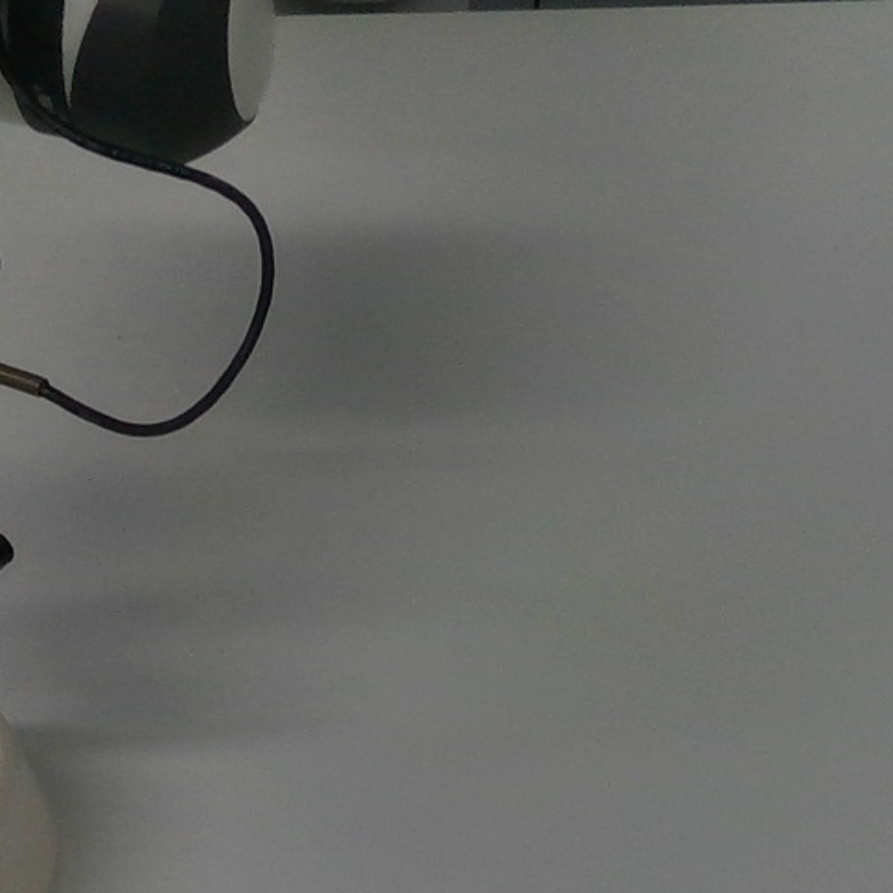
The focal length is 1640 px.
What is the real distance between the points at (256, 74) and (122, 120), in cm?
5.4
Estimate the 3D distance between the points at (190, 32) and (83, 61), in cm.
4.2
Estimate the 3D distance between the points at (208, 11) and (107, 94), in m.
0.05
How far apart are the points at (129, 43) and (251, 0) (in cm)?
5.0
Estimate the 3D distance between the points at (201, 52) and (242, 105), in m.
0.03
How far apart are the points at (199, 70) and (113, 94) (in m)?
0.03
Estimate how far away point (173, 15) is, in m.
0.59
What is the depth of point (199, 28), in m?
0.60
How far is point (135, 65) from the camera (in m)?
0.60
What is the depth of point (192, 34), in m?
0.60
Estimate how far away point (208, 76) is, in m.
0.61
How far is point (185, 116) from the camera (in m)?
0.62
